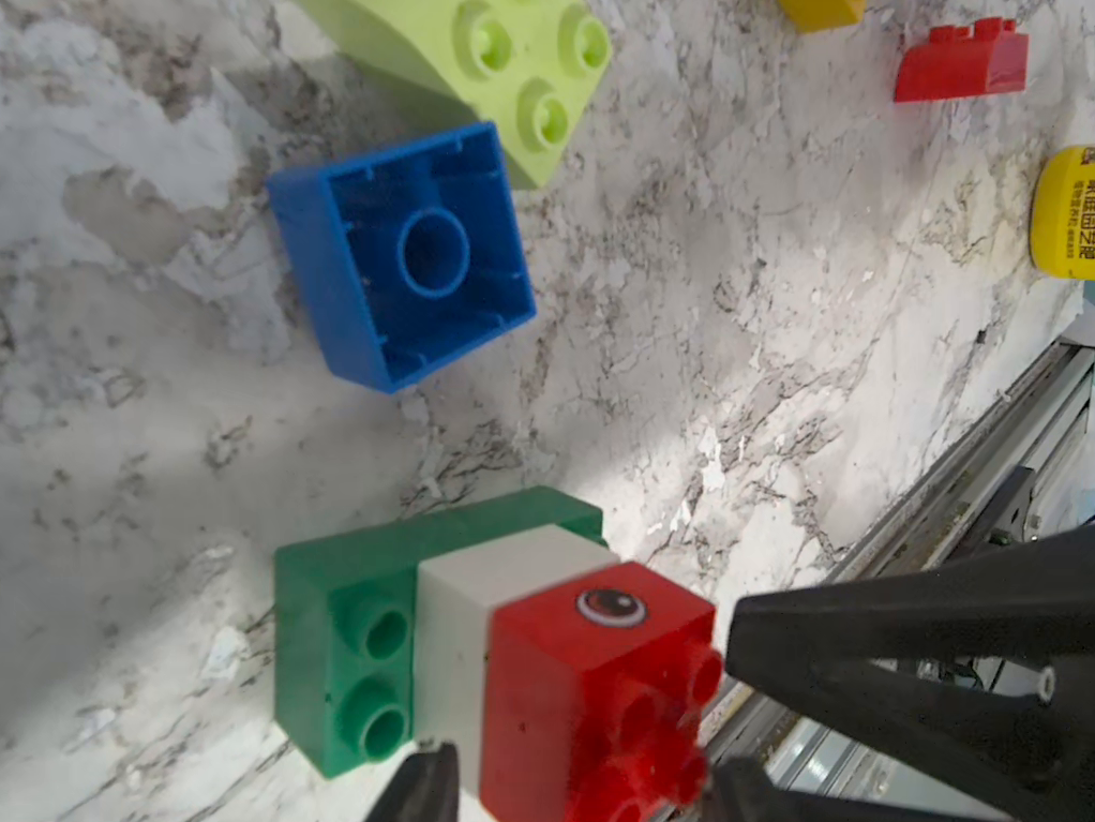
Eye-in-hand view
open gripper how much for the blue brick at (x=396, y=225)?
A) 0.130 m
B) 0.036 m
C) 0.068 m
B
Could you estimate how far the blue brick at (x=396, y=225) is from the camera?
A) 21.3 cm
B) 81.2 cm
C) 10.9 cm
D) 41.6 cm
C
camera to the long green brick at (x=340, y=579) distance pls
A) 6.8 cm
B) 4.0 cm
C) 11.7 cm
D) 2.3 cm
C
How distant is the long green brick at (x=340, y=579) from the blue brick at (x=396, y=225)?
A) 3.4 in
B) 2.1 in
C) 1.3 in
B
